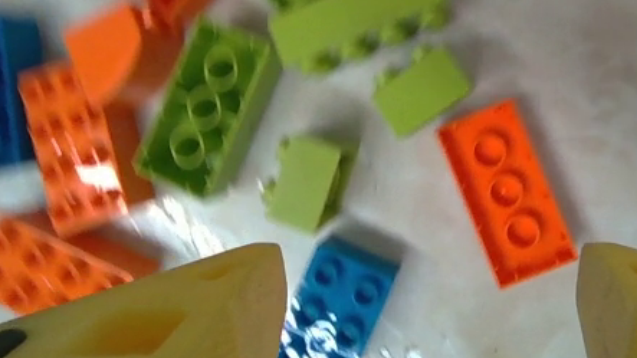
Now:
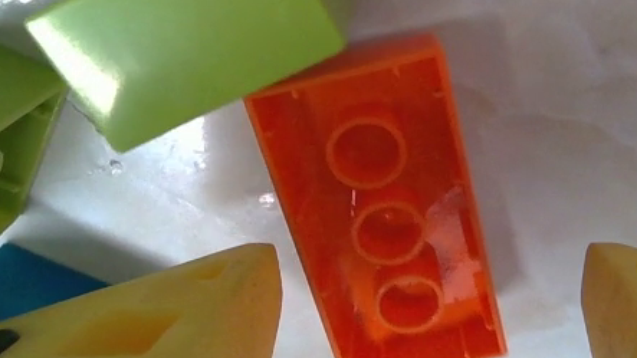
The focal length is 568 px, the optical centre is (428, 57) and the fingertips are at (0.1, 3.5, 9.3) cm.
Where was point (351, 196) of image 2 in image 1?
[485, 173]
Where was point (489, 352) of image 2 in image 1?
[568, 258]
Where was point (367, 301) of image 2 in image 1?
[501, 232]
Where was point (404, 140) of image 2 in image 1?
[504, 142]
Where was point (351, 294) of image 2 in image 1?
[493, 228]
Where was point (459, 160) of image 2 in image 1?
[529, 148]
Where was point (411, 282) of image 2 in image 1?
[520, 220]
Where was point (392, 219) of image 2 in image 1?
[506, 188]
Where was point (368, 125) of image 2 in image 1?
[488, 142]
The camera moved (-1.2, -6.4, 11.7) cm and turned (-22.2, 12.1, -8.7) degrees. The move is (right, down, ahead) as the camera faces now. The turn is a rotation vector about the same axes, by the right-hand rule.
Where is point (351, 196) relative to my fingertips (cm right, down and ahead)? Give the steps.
In image 1: (485, 173)
Lens distortion: small
Corrected for the turn = (485, 173) rotated by (22.2, -12.1, 8.7) degrees = (362, -52)
Shift in y = -52 − 196 = -248 px
Pixels from centre = -52 − 57 = -109 px
Depth = (focal length × move down − pixels from centre × move ahead) / shift = (568 × (-6.4) − (-109) × 11.7) / (-248) = (-3635.2 − (-1275.3)) / (-248) = -2359.9 / (-248) = 9.5 cm
Right of the camera = (x − centre x) × depth / focal length = (351 − 428) × 9.5 / 568 = -1.3 cm
Down from the camera = (y − centre y) × depth / focal length = (196 − 57) × 9.5 / 568 = 2.3 cm
From the fingertips = (right, down, depth) − fingertips = (-1.3, 2.3, 9.5) − (0.1, 3.5, 9.3) = (-1.4, -1.2, 0.2) cm
Between the fingers? maybe
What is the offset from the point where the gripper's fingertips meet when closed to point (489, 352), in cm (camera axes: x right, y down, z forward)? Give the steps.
In image 1: (568, 258)
Lens distortion: small
Corrected for the turn = (568, 258) rotated by (22.2, -12.1, 8.7) degrees = (427, 36)
Shift in y = 36 − 352 = -316 px
Pixels from centre = 36 − 57 = -21 px
Depth = (focal length × move down − pixels from centre × move ahead) / shift = (568 × (-6.4) − (-21) × 11.7) / (-316) = (-3635.2 − (-245.7)) / (-316) = -3389.5 / (-316) = 10.7 cm
Right of the camera = (x − centre x) × depth / focal length = (489 − 428) × 10.7 / 568 = 1.1 cm
Down from the camera = (y − centre y) × depth / focal length = (352 − 57) × 10.7 / 568 = 5.6 cm
From the fingertips = (right, down, depth) − fingertips = (1.1, 5.6, 10.7) − (0.1, 3.5, 9.3) = (1.0, 2.1, 1.4) cm
Between the fingers? no
